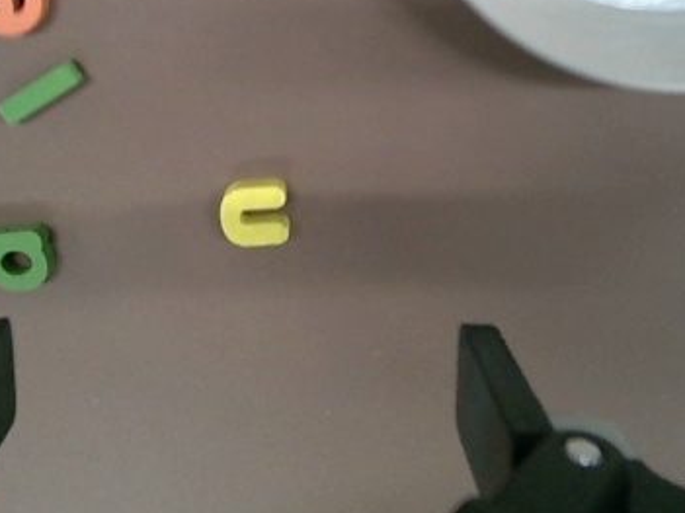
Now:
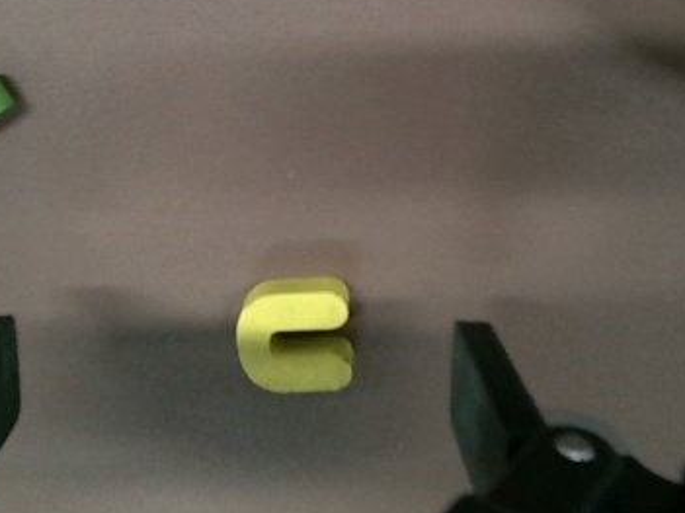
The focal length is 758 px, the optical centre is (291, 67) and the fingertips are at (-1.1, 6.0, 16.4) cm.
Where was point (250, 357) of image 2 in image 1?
[228, 226]
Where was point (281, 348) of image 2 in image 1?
[246, 220]
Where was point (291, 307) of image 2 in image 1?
[252, 196]
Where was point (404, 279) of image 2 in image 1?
[319, 179]
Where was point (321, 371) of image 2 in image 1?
[270, 233]
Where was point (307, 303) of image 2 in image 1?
[261, 193]
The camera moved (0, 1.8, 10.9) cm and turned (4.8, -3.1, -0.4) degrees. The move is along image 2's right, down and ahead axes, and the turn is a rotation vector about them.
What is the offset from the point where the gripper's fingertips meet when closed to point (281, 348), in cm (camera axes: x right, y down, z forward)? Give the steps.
In image 1: (246, 220)
Lens distortion: small
Without the rotation = (246, 220) rotated by (-4.8, 3.1, 0.4) degrees = (285, 287)
Shift in y = 287 - 348 = -61 px
Pixels from centre = 287 - 67 = 220 px
Depth = (focal length · move down - pixels from centre · move ahead) / shift = (758 · 1.8 - 220 · 10.9) / (-61) = (1364.4 - 2398) / (-61) = -1033.6 / (-61) = 16.9 cm
Right of the camera = (x - centre x) · depth / focal length = (281 - 291) · 16.9 / 758 = -0.2 cm
Down from the camera = (y - centre y) · depth / focal length = (348 - 67) · 16.9 / 758 = 6.3 cm
From the fingertips = (right, down, depth) - fingertips = (-0.2, 6.3, 16.9) - (-1.1, 6.0, 16.4) = (0.9, 0.3, 0.5) cm
If I closed now, would that point be between the fingertips? maybe
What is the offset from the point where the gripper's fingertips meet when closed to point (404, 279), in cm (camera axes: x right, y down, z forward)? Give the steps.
In image 1: (319, 179)
Lens distortion: small
Without the rotation = (319, 179) rotated by (-4.8, 3.1, 0.4) degrees = (360, 246)
Shift in x = 360 - 404 = -44 px
Pixels from centre = 360 - 291 = 69 px
Depth = (focal length · move right - pixels from centre · move ahead) / shift = (758 · 0 - 69 · 10.9) / (-44) = (0 - 752.1) / (-44) = -752.1 / (-44) = 17.1 cm
Right of the camera = (x - centre x) · depth / focal length = (404 - 291) · 17.1 / 758 = 2.5 cm
Down from the camera = (y - centre y) · depth / focal length = (279 - 67) · 17.1 / 758 = 4.8 cm
From the fingertips = (right, down, depth) - fingertips = (2.5, 4.8, 17.1) - (-1.1, 6.0, 16.4) = (3.6, -1.2, 0.7) cm
If I closed now, would that point be between the fingertips? maybe
